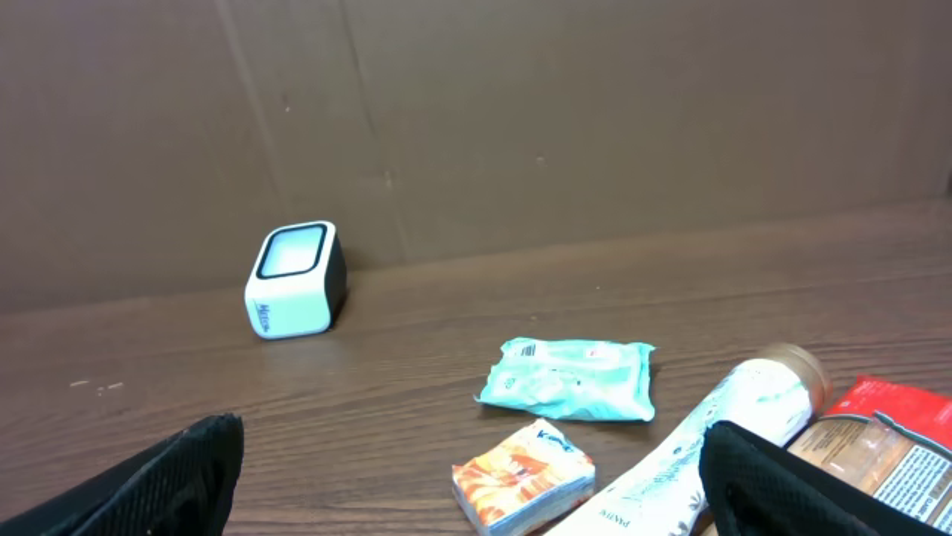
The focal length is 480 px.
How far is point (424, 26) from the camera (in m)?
0.550
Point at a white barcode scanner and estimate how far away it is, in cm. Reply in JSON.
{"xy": [295, 289], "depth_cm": 51.5}
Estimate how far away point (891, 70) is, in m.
0.528
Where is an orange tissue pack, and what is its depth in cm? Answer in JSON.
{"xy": [521, 484], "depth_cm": 27.3}
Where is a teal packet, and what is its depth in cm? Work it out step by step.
Location: (576, 380)
Opposite edges: (489, 377), (649, 382)
Span in the image = √((649 − 489)² + (382 − 377)²) = 160 px
Actual span ≈ 11.8 cm
Depth = focal length × actual span / span in the image = 480 × 11.8 / 160 = 35.4 cm
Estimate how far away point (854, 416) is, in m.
0.272
